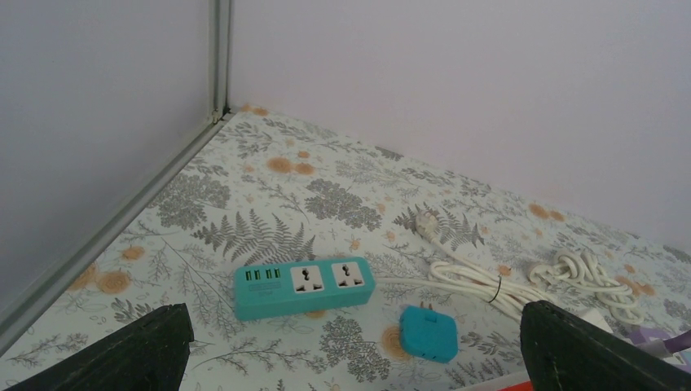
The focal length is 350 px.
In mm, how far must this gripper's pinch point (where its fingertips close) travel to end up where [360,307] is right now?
343

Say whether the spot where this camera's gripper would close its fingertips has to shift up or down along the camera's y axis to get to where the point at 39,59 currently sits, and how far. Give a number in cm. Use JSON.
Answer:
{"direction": "up", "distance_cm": 15.4}

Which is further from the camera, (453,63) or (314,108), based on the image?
(314,108)

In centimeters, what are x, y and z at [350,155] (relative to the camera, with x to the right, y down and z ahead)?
(0.7, -7.0, 64.7)

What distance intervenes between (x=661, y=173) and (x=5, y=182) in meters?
0.91

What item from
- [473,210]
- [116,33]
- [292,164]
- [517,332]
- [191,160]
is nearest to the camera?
[116,33]

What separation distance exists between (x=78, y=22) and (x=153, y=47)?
12.5 cm

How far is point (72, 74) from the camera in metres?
0.35

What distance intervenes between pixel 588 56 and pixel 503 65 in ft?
0.39

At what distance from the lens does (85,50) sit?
1.159 ft

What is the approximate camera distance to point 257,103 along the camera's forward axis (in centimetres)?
68.8

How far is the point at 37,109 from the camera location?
0.32m

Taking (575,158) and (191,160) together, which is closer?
(191,160)

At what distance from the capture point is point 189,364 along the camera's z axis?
0.33m

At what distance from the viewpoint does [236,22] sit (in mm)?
596

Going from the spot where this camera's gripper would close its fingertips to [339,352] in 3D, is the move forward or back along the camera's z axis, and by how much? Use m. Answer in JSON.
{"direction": "forward", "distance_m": 0.282}

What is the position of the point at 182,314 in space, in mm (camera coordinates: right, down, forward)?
(-43, 32, 93)

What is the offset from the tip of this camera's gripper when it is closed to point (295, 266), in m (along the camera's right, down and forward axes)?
(-0.061, 0.049, 0.310)

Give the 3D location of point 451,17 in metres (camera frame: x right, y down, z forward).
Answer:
(0.157, -0.265, 0.525)

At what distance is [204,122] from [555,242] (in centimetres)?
67.8

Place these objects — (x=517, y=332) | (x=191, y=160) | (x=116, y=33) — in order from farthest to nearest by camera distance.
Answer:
(x=191, y=160) > (x=517, y=332) > (x=116, y=33)

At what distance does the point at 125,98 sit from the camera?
43.4 centimetres

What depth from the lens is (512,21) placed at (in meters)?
0.51

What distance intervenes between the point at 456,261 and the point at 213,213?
1.153ft

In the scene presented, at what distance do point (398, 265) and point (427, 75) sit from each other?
0.32 metres

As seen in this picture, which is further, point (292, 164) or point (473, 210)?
point (473, 210)

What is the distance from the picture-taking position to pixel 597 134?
0.59 metres
